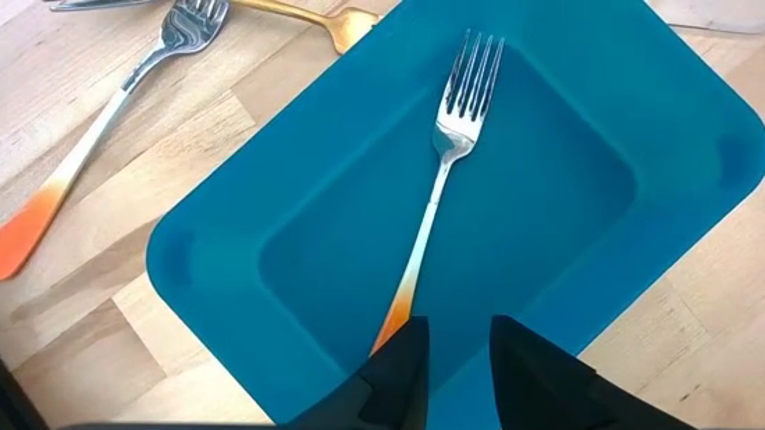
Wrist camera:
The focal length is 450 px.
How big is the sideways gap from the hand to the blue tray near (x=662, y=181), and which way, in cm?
9.9 centimetres to the right
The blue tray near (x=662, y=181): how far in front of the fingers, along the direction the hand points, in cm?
approximately 10.2 centimetres
